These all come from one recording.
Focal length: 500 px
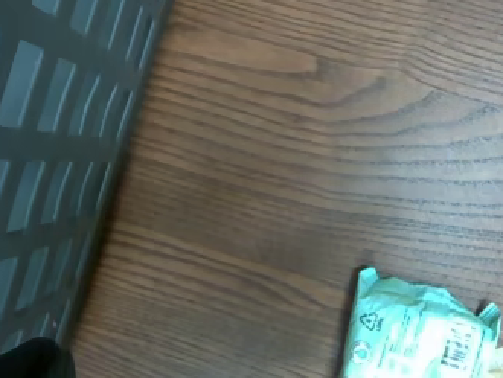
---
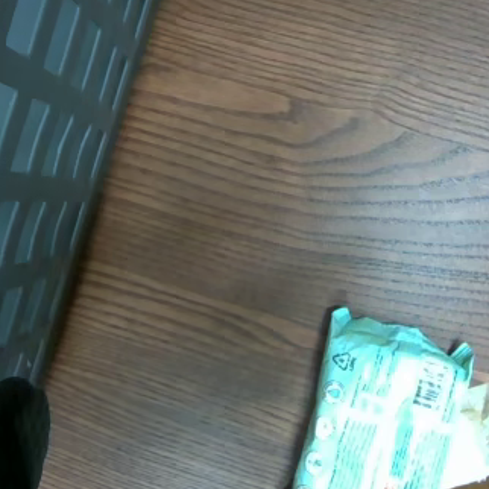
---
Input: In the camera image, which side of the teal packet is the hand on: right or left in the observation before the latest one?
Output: left
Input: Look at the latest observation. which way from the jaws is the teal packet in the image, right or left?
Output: right
